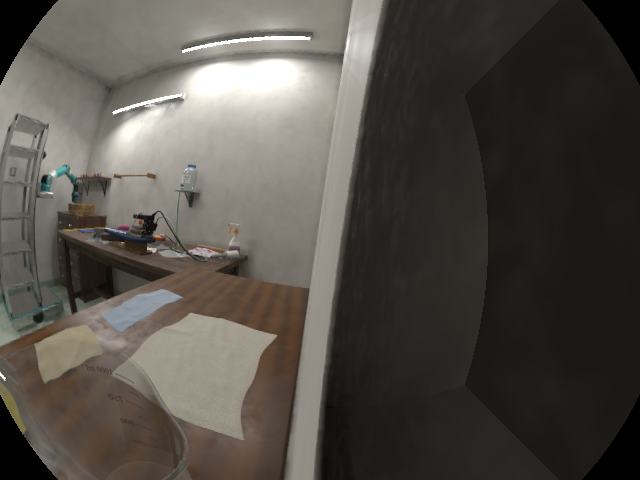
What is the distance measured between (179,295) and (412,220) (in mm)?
558

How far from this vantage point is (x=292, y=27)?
1.07m

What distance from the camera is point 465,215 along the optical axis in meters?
0.13

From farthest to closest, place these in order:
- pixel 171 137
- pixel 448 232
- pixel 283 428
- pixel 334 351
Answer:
1. pixel 171 137
2. pixel 334 351
3. pixel 283 428
4. pixel 448 232

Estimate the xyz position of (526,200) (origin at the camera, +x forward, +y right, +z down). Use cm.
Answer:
(7.1, 10.5, -2.0)

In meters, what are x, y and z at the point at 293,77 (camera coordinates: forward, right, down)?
(1.410, -0.220, -1.346)

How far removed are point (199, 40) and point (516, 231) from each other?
235.0cm

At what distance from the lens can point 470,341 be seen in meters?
0.10

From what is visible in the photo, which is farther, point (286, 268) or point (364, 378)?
point (286, 268)

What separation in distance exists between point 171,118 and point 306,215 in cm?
160.0

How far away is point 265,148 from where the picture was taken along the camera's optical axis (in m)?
1.46

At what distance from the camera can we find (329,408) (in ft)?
1.57

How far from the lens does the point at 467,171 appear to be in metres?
0.13

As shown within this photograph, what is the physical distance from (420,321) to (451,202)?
0.349 ft

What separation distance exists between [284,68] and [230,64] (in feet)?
1.79

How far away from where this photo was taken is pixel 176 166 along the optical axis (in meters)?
1.47

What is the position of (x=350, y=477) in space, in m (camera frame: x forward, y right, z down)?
(0.181, 0.047, 0.370)

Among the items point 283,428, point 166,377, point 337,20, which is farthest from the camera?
point 337,20

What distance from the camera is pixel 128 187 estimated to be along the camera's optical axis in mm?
1472

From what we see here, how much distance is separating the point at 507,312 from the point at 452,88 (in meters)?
0.19

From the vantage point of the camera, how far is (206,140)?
145.1cm

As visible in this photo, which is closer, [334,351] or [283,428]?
[283,428]
